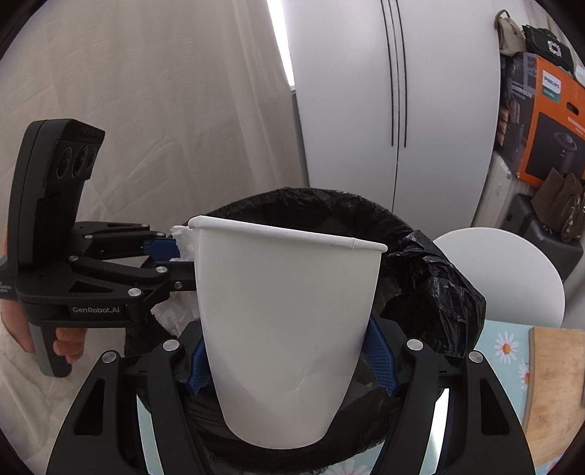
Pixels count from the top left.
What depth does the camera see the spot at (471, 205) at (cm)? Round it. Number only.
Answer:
95
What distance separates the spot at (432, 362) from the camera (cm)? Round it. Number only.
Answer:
6
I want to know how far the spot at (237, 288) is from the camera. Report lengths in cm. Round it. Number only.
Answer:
7
